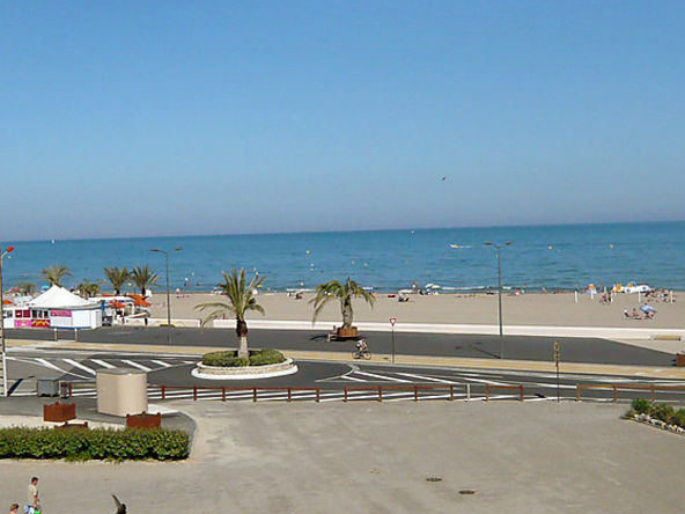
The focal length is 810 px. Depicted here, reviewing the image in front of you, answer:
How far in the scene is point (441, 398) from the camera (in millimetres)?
37832

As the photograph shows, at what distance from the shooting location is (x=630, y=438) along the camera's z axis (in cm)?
2870

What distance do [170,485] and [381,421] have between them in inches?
414

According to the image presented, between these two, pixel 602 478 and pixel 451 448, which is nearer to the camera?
pixel 602 478

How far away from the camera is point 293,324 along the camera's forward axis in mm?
69634

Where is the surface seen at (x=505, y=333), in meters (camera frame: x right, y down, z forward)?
(12.35, 5.86, 61.18)

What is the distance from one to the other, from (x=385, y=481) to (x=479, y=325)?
144 feet

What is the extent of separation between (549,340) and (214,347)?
77.3 feet

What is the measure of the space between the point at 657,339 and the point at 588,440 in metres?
30.6

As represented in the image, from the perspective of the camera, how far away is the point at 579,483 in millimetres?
23022

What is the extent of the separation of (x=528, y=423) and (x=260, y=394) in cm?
1381

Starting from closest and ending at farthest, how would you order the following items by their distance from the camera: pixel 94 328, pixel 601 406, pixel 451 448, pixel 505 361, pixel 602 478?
1. pixel 602 478
2. pixel 451 448
3. pixel 601 406
4. pixel 505 361
5. pixel 94 328

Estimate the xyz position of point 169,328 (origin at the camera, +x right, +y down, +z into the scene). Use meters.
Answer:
(-13.84, 5.71, 65.88)

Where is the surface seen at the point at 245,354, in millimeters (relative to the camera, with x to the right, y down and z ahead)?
(-5438, 5526, 46245)

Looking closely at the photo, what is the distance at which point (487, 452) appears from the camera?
89.0ft

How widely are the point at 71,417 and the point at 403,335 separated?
3528 centimetres

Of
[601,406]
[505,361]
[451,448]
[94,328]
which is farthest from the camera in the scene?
[94,328]

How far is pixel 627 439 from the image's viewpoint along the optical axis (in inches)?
1123

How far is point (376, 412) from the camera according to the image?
1355 inches

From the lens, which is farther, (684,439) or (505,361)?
(505,361)

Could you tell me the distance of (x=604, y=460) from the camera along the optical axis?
2564 centimetres

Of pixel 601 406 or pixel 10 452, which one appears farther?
pixel 601 406

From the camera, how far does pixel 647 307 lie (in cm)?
7813
